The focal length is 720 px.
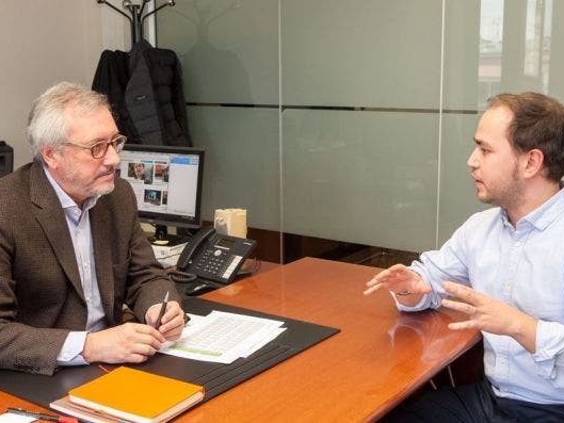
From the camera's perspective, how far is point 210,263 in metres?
2.58

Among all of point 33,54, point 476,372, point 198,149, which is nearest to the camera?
point 476,372

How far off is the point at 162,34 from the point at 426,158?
2.15m

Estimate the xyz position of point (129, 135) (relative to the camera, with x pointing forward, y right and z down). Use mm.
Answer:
(4439, -938, -466)

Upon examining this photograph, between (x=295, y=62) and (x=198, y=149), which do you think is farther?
(x=295, y=62)

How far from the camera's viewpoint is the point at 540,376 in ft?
6.06

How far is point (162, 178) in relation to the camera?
2932 millimetres

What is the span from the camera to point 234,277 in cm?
250

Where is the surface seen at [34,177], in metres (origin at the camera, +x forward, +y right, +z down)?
(1.94, -0.67, -0.09)

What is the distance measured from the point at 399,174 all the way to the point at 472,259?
1817mm

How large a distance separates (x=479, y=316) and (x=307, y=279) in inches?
32.1

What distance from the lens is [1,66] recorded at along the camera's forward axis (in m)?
4.23

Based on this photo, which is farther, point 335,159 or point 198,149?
point 335,159

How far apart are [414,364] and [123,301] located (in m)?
0.90

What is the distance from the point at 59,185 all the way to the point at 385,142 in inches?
89.8

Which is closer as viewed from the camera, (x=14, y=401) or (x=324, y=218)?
(x=14, y=401)

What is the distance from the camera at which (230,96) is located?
459cm

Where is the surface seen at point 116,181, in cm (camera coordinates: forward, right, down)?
(222, -51, -9)

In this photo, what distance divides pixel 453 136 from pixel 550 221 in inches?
71.9

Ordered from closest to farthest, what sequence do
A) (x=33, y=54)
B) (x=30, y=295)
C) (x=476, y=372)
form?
(x=30, y=295), (x=476, y=372), (x=33, y=54)

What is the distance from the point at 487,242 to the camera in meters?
2.04

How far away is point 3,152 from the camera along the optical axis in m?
3.69

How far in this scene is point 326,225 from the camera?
4.24m
